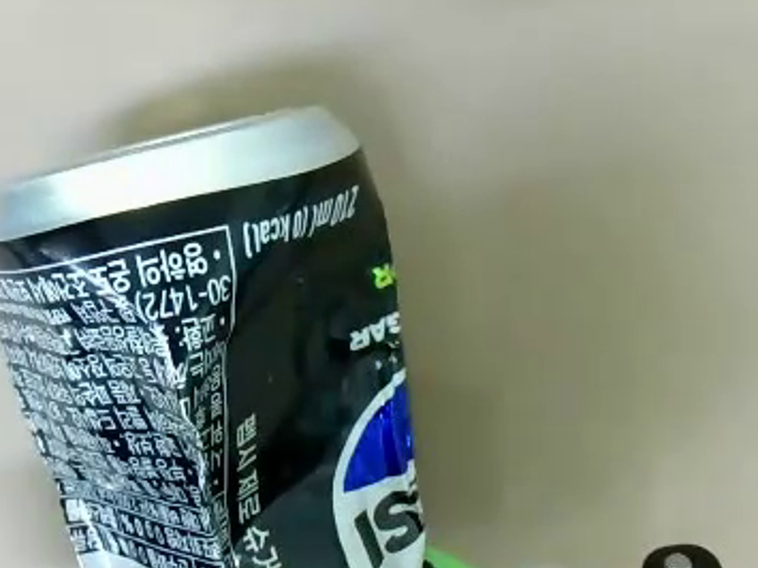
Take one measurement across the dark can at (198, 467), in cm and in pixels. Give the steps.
Real span: about 5.1 cm
Opposite edges: (62, 505), (408, 411)
Apparent span = sqrt((408 - 62)^2 + (505 - 411)^2) = 359 px
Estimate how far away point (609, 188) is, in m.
0.12
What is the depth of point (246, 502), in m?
0.10
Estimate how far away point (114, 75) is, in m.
0.12
